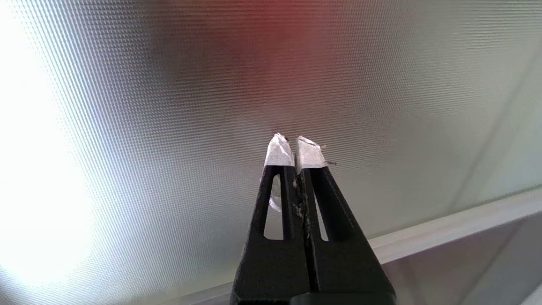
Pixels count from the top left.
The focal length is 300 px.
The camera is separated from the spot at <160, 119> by 20.0 cm.
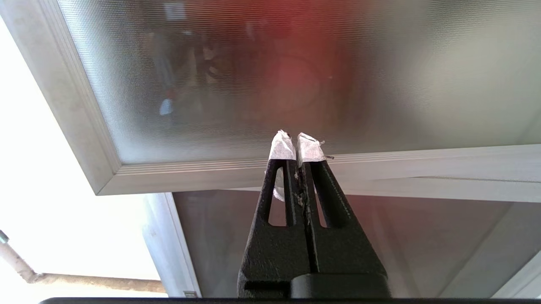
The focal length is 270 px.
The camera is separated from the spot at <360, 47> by 26.6 cm.
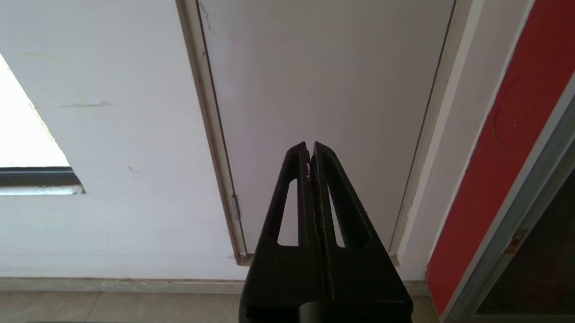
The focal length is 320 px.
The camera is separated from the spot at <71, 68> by 68.7 cm.
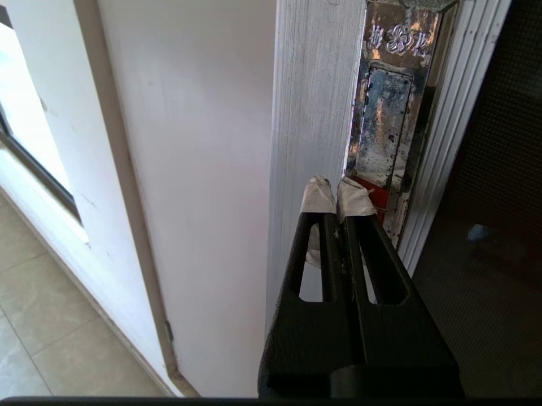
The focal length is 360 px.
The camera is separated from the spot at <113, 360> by 157.5 cm.
